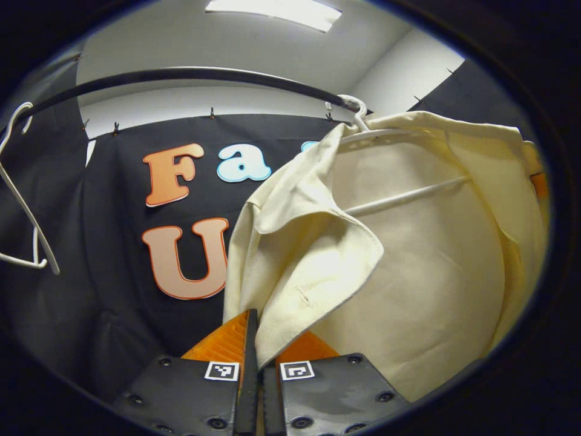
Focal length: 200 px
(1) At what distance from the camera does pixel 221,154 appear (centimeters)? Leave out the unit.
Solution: 77.3
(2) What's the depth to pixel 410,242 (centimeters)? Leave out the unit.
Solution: 15.6
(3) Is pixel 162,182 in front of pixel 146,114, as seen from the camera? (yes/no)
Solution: yes
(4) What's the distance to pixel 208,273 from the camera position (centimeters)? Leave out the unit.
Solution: 57.8
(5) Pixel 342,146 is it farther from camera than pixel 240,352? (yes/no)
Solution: yes
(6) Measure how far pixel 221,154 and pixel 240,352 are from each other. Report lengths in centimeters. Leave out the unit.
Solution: 85.1
